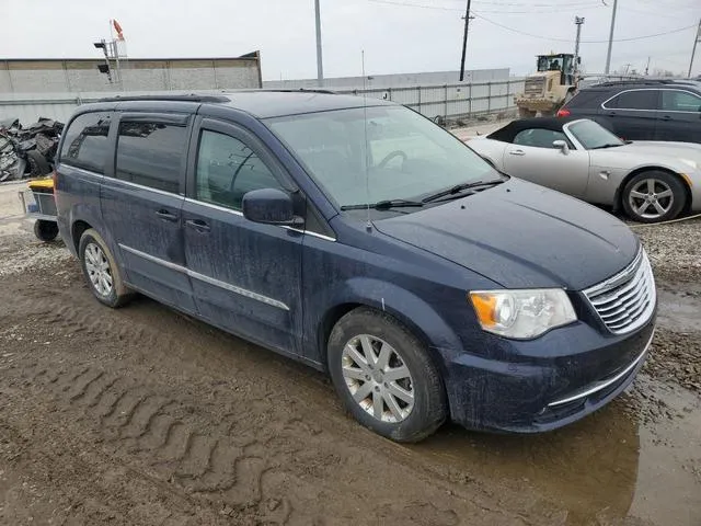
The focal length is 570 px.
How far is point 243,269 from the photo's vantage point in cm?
359

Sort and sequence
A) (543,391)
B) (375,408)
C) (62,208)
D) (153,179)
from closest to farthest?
(543,391) → (375,408) → (153,179) → (62,208)

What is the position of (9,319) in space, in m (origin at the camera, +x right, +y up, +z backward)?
(-3.10, -0.51, -5.20)

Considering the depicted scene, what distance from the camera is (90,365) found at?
421cm

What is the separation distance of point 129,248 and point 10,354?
1229mm

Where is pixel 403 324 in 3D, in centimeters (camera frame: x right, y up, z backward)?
(27, -31, -288)

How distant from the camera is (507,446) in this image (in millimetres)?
3100

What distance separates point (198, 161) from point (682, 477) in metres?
3.34

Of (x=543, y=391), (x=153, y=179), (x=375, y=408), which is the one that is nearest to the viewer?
(x=543, y=391)

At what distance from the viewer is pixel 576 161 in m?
7.79

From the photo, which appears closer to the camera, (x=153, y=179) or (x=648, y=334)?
(x=648, y=334)

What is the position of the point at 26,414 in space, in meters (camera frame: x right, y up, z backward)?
(-2.04, -0.96, -3.61)

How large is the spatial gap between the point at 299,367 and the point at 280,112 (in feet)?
5.73

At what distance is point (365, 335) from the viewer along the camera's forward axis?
9.95ft

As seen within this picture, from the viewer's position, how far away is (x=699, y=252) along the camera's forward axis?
6191mm

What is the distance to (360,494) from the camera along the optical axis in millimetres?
2770

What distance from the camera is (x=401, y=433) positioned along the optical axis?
10.0 feet

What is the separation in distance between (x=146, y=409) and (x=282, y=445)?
995 mm

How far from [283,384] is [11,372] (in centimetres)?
207

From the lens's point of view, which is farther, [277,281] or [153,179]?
[153,179]

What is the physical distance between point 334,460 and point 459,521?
2.40 ft

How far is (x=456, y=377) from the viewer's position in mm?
2740

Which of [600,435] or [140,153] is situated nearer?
[600,435]
